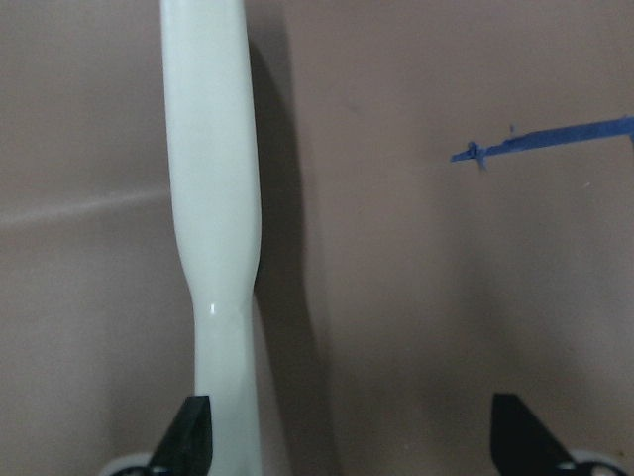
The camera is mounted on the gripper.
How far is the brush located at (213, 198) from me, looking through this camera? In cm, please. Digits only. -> 19.8
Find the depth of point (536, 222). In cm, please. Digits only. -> 26.4
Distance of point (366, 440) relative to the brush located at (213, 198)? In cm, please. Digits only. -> 14.8
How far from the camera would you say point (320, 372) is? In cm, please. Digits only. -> 24.6
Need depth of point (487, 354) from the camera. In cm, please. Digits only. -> 25.1
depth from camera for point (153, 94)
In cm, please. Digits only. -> 26.7
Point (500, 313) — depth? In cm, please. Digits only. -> 25.5
